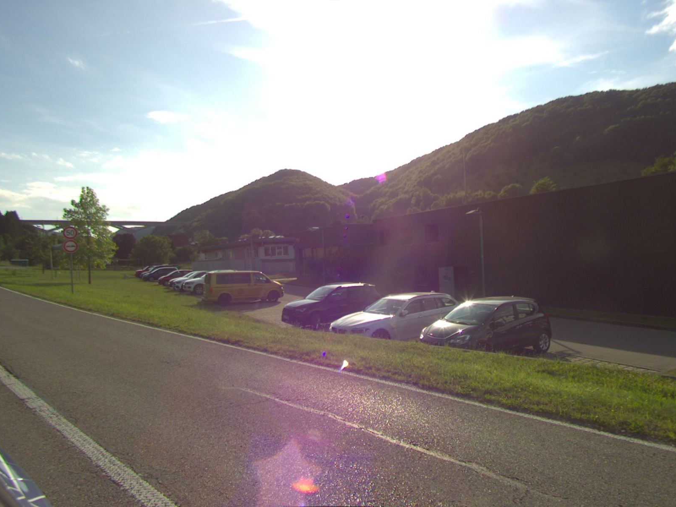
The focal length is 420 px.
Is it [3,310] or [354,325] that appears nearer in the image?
[354,325]

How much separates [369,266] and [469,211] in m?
10.8

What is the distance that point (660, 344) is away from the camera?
12.2 meters

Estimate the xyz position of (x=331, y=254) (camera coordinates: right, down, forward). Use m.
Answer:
(-0.48, 0.09, 34.45)

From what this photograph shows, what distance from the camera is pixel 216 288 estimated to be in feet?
78.9

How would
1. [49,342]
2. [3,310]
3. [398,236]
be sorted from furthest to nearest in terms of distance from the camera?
[398,236] → [3,310] → [49,342]

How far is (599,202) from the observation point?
62.2 ft

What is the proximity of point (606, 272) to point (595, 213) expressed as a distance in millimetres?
2631

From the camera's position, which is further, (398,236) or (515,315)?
(398,236)

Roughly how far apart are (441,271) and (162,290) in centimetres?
2396

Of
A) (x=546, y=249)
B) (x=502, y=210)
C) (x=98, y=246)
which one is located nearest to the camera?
(x=546, y=249)

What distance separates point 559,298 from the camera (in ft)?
67.8

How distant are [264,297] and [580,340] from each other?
677 inches

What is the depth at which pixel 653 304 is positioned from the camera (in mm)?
17385

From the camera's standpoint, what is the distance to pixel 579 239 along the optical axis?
19.7 m

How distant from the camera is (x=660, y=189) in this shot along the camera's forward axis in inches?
666

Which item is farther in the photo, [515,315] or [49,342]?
[515,315]

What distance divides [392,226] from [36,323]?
24223mm

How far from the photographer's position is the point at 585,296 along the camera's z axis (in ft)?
64.4

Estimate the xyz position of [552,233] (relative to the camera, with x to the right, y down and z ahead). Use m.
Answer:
(10.62, -0.98, 20.89)

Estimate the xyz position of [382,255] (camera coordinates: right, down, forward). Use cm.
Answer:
(345, 16, 3262)

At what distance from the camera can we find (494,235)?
23.7 m

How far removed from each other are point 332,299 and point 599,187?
1300cm
